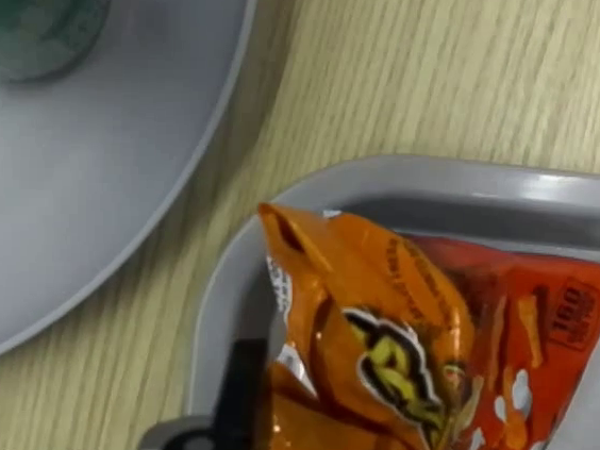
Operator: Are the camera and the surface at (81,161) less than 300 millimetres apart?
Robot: yes
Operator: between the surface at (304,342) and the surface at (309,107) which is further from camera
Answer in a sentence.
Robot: The surface at (309,107) is the farther one.
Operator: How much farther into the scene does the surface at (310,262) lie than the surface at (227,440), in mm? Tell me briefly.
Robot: Estimated 53 millimetres.
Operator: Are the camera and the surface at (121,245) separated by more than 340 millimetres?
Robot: no
